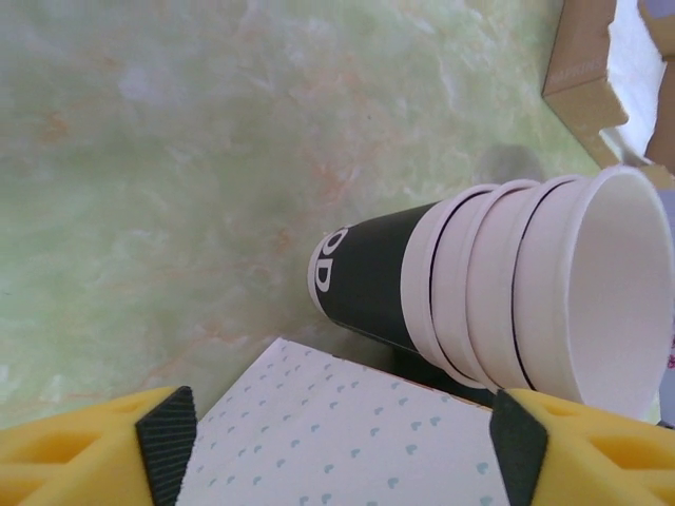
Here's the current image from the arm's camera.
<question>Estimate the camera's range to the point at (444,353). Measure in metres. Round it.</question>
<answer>about 0.16 m</answer>
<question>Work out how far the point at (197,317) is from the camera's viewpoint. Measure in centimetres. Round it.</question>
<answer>about 22 cm</answer>
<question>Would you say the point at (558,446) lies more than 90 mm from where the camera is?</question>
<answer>no</answer>
